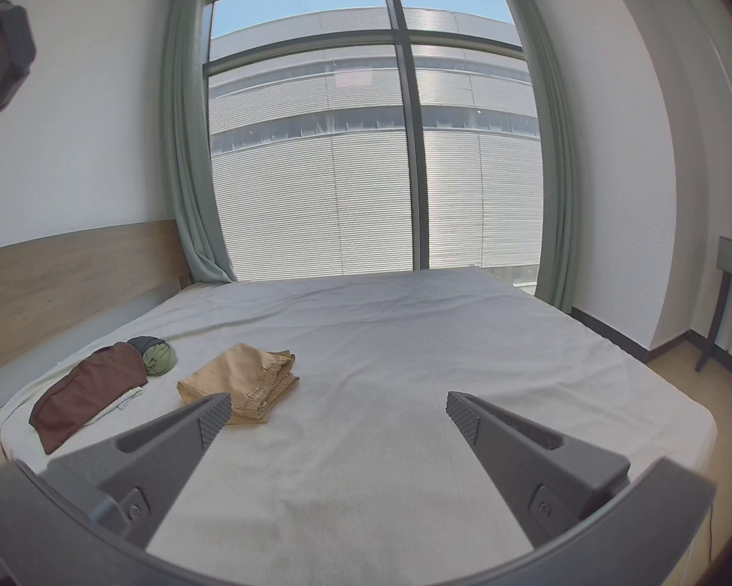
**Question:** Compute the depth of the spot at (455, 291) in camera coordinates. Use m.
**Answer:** The spot at (455, 291) sits about 1.058 meters away.

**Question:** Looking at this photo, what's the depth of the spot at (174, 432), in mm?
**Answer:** Close to 50 millimeters.

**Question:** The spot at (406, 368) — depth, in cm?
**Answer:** Roughly 56.7 centimeters.

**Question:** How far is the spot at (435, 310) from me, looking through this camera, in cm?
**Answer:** Estimated at 87.6 centimeters.

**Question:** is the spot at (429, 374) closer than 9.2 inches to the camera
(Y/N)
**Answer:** N

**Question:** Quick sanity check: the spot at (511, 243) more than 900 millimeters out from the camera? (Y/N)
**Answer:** Y

